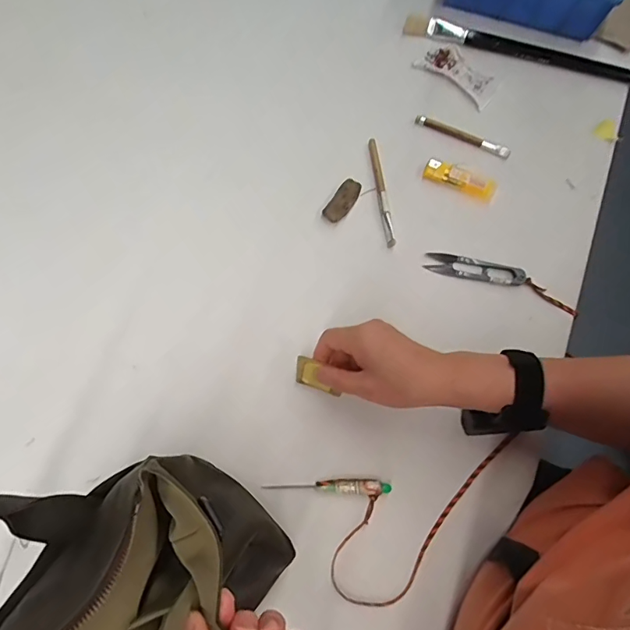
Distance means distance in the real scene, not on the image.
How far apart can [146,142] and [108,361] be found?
42.0 cm

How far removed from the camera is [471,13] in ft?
1.832

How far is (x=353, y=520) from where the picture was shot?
1.394 ft

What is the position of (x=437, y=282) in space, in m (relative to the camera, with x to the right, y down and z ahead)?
(0.129, -0.034, 0.493)

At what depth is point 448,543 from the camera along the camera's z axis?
41.6cm

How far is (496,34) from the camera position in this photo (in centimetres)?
55.4

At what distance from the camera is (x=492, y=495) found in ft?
1.417

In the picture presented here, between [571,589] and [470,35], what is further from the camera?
[470,35]

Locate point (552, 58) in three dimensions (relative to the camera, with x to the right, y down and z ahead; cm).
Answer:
(27.7, -29.8, 54.3)

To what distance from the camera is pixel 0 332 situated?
47.8 cm

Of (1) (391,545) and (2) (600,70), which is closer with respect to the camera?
(1) (391,545)

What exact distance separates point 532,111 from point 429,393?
36.9 cm

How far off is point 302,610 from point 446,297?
32.7cm

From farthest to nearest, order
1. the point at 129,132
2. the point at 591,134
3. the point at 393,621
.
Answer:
the point at 129,132 → the point at 591,134 → the point at 393,621

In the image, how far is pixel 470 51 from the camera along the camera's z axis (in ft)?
1.813

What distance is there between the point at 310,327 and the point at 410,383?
13.2 cm

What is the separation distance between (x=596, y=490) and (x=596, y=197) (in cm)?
32.3

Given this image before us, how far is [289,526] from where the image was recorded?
42.5cm

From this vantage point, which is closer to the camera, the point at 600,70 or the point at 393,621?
the point at 393,621

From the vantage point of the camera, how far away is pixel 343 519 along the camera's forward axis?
1.396 feet

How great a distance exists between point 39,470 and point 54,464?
0.013 m

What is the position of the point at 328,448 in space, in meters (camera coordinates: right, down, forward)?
(0.013, 0.129, 0.448)

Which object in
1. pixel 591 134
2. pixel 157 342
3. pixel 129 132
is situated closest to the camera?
pixel 157 342
